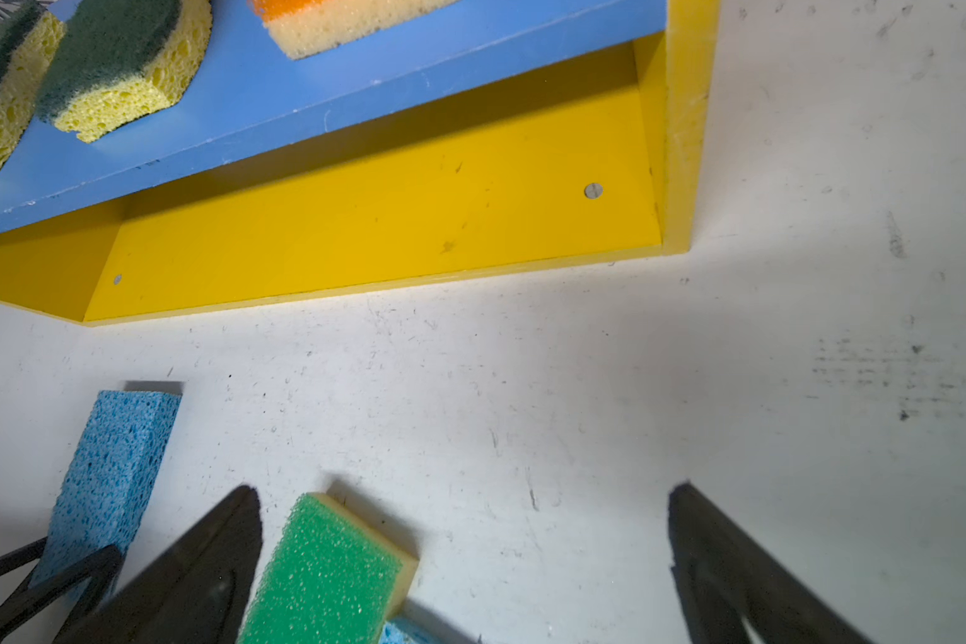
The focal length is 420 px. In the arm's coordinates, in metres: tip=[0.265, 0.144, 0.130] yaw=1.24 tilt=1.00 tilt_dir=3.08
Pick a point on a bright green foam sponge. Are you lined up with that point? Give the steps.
Bright green foam sponge: pixel (338, 573)
Where the gripper would land, going straight down: (563, 497)
Error right in the picture: about -0.106 m
Error up in the picture: about -0.029 m
Picture right, in the arm's axes = (cos(yaw), sin(yaw)) = (cos(1.24), sin(1.24)) = (0.325, 0.946)
Picture up, in the arm's axes = (-sin(yaw), cos(yaw)) = (-0.946, 0.325)
Move = error right * picture right + error up * picture up = -0.106 * (0.325, 0.946) + (-0.029) * (-0.946, 0.325) = (-0.007, -0.110) m
Target = tip + move = (0.265, 0.144) + (-0.007, -0.110) = (0.258, 0.034) m
Distance to move = sqrt((-0.007)^2 + (-0.110)^2) = 0.110 m
Lined up (within 0.02 m)? 0.110 >= 0.02, so no
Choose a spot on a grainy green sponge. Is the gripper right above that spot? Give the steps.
Grainy green sponge: pixel (132, 50)
Where the gripper would land, going straight down: (563, 497)
Error right in the picture: about -0.115 m
Error up in the picture: about 0.142 m
Picture right, in the arm's axes = (cos(yaw), sin(yaw)) = (cos(1.24), sin(1.24)) = (0.325, 0.946)
Picture up, in the arm's axes = (-sin(yaw), cos(yaw)) = (-0.946, 0.325)
Move = error right * picture right + error up * picture up = -0.115 * (0.325, 0.946) + 0.142 * (-0.946, 0.325) = (-0.172, -0.063) m
Target = tip + move = (0.265, 0.144) + (-0.172, -0.063) = (0.093, 0.081) m
Distance to move = sqrt((-0.172)^2 + (-0.063)^2) = 0.183 m
Lined up (within 0.02 m)? 0.183 >= 0.02, so no
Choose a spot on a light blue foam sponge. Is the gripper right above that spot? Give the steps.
Light blue foam sponge: pixel (120, 451)
Where the gripper would land, going straight down: (563, 497)
Error right in the picture: about -0.304 m
Error up in the picture: about 0.028 m
Picture right, in the arm's axes = (cos(yaw), sin(yaw)) = (cos(1.24), sin(1.24)) = (0.325, 0.946)
Picture up, in the arm's axes = (-sin(yaw), cos(yaw)) = (-0.946, 0.325)
Move = error right * picture right + error up * picture up = -0.304 * (0.325, 0.946) + 0.028 * (-0.946, 0.325) = (-0.125, -0.278) m
Target = tip + move = (0.265, 0.144) + (-0.125, -0.278) = (0.140, -0.134) m
Distance to move = sqrt((-0.125)^2 + (-0.278)^2) = 0.305 m
Lined up (within 0.02 m)? 0.305 >= 0.02, so no
